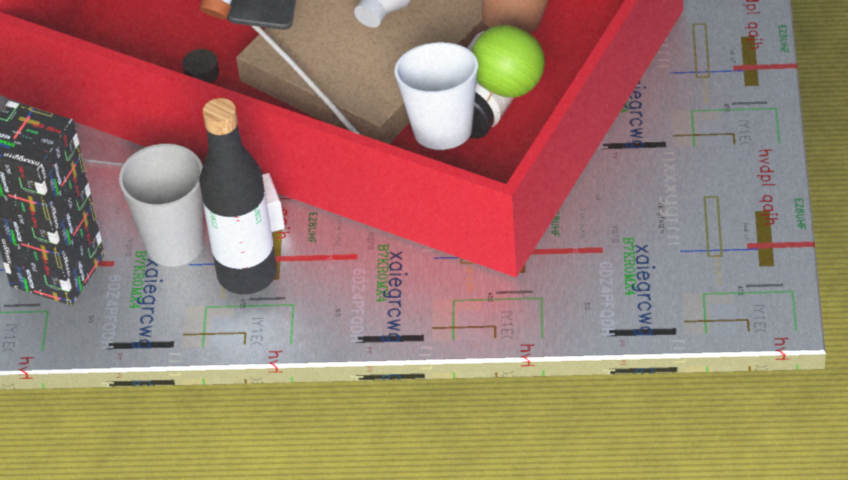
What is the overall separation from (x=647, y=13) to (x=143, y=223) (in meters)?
0.555

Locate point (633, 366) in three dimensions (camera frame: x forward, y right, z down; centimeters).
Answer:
(264.0, 19.9, 12.0)

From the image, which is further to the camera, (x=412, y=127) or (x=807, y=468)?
(x=807, y=468)

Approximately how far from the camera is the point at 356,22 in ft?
9.461

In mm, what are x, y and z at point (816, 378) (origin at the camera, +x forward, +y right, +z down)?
(3595, 508, 179)

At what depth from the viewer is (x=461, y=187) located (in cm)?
263.5

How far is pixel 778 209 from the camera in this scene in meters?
2.737

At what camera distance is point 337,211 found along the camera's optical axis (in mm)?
2762

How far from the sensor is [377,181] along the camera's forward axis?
106.02 inches

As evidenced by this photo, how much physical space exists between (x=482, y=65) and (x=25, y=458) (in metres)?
1.131

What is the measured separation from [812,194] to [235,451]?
2.863ft

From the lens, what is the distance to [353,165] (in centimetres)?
269.3

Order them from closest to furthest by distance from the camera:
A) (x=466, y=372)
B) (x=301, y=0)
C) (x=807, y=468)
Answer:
(x=466, y=372)
(x=301, y=0)
(x=807, y=468)

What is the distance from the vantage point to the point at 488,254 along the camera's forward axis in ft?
8.835

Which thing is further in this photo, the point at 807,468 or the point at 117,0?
the point at 807,468

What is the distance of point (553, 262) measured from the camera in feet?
8.895

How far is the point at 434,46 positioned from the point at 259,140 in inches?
7.72
